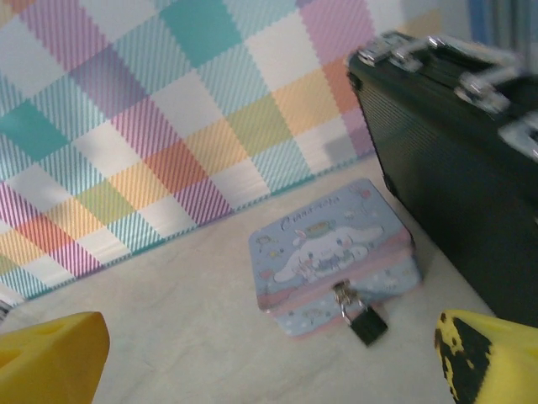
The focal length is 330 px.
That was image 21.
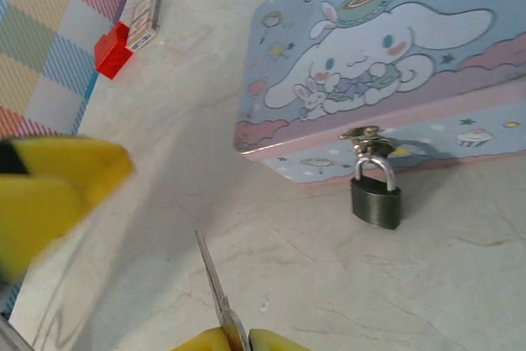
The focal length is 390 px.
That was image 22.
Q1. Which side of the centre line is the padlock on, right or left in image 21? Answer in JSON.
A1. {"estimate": "right"}

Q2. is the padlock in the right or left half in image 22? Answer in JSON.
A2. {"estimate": "right"}

